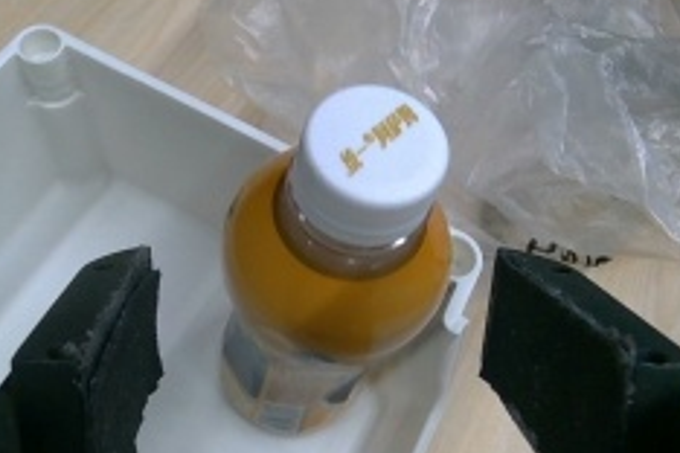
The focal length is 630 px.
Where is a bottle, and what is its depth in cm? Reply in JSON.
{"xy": [338, 236], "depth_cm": 13.1}
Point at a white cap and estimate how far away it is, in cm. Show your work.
Pixel: (367, 172)
Edge pixels: (333, 236), (404, 94)
Apparent size = √((404 - 333)² + (236 - 94)²) = 159 px
True size ≈ 3.3 cm
Depth = focal length · true size / apparent size = 630 · 3.3 / 159 = 13.1 cm
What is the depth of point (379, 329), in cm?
15.0
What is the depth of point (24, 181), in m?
0.277
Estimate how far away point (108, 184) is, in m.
0.303
